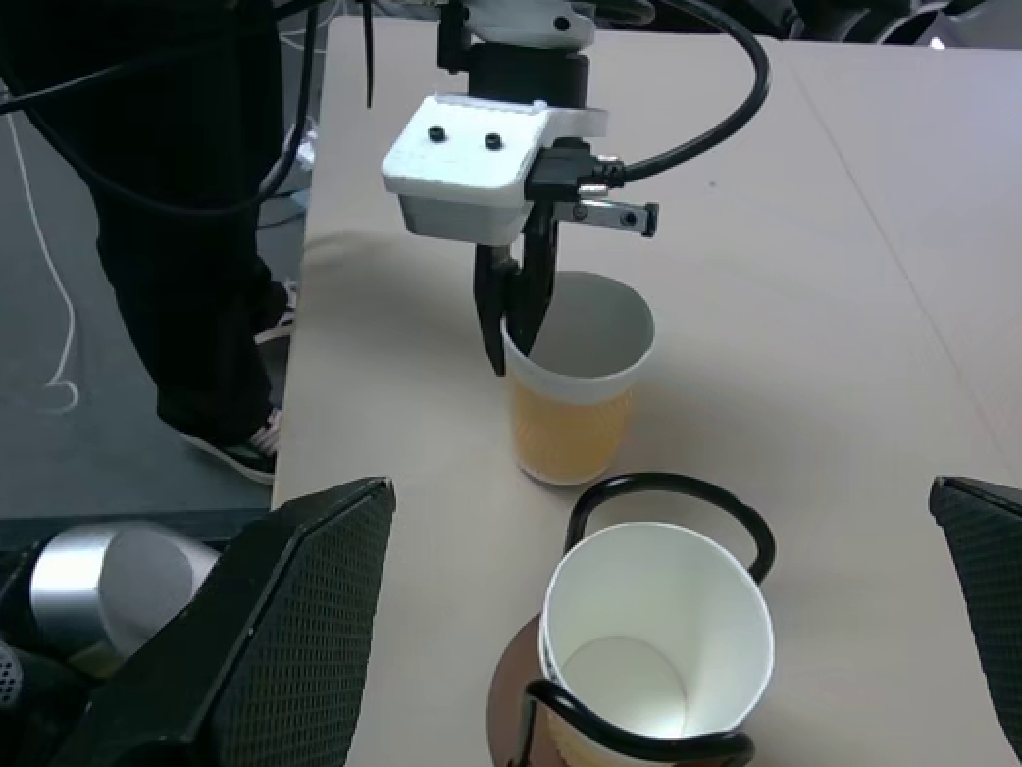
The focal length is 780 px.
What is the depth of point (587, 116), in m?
0.293
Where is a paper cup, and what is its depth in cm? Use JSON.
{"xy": [575, 381], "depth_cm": 32.1}
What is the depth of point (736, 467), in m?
0.403
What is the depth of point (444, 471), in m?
0.390
